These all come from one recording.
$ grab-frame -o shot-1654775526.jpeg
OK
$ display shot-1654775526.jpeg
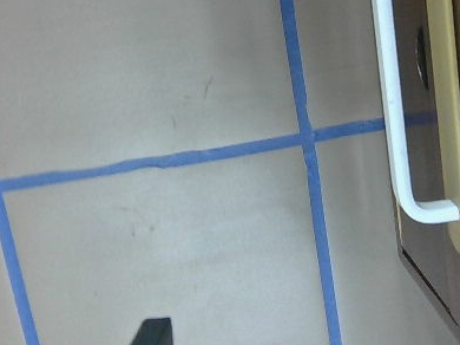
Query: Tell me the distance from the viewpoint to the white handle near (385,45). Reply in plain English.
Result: Seen from the camera, the white handle near (385,45) lies at a depth of 10.7 inches.
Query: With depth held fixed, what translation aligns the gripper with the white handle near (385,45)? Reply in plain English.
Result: To center the white handle near (385,45) on the tool axis, the gripper moves 1.2 inches right and 3.4 inches up.
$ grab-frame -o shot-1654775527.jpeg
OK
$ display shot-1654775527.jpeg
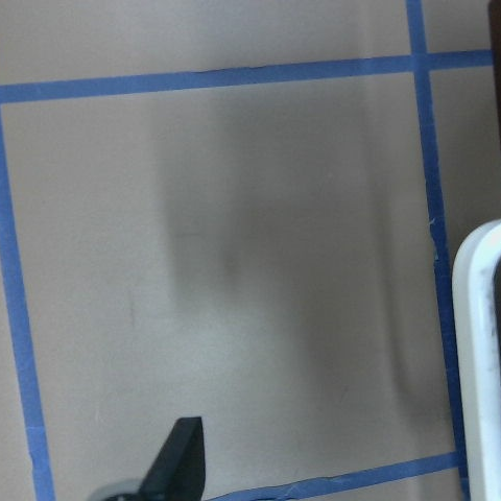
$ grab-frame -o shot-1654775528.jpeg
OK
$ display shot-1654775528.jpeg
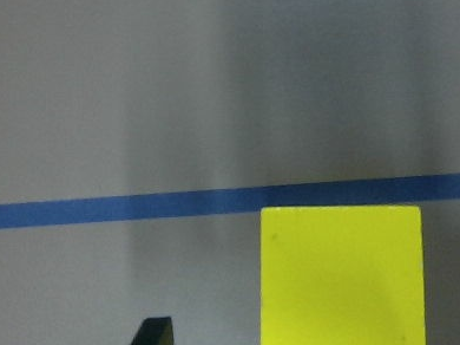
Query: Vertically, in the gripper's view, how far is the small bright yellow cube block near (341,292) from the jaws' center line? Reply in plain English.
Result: To bring the jaws onto the small bright yellow cube block near (341,292) vertically in the wrist view, the gripper should travel 0.3 inches up.
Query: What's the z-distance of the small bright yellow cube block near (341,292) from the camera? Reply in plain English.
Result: Relative to the camera, the small bright yellow cube block near (341,292) sits at a depth of 6.6 inches.
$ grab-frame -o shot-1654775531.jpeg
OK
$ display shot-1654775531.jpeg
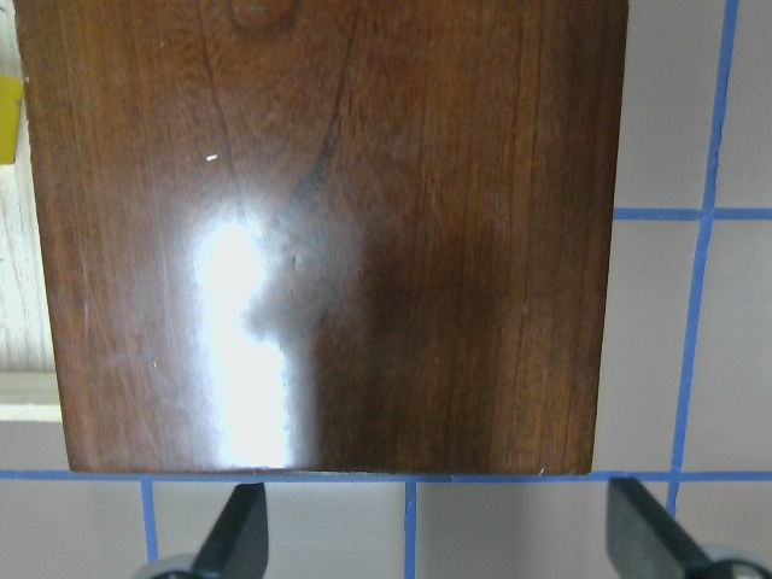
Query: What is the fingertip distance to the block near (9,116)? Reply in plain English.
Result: The straight-line distance between the gripper tips and the block near (9,116) is 12.7 inches.
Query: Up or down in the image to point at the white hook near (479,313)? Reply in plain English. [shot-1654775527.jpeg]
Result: Going by the hand-eye camera, the hand must shift toward the white hook near (479,313) up.
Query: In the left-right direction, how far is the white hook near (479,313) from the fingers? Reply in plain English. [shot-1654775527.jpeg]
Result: Taken left-right from the claw, the white hook near (479,313) is located 1.8 inches right.
